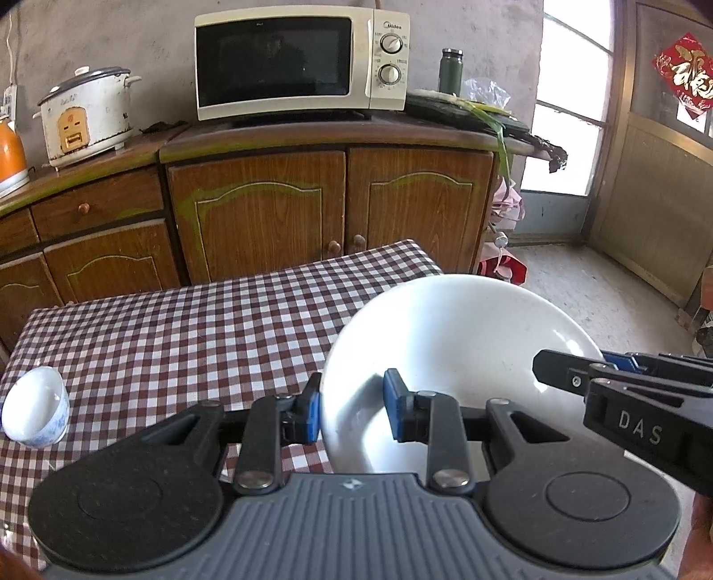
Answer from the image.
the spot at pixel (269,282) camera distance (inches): 23.7
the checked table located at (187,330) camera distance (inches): 18.9
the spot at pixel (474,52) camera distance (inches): 36.8
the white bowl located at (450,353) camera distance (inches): 7.0
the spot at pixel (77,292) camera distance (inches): 24.4
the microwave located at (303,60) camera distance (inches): 21.5
